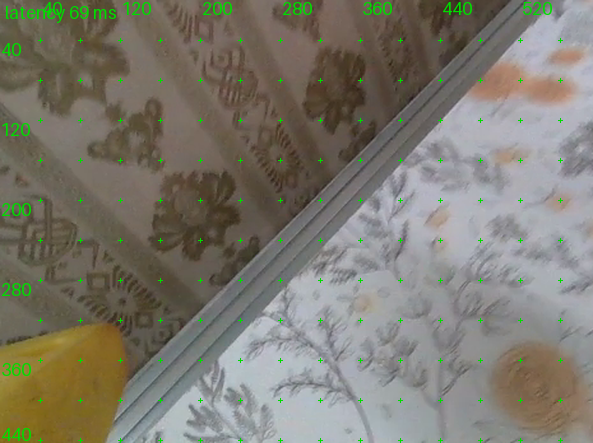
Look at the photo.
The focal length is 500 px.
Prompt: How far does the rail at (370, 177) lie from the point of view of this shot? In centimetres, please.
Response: 34.9

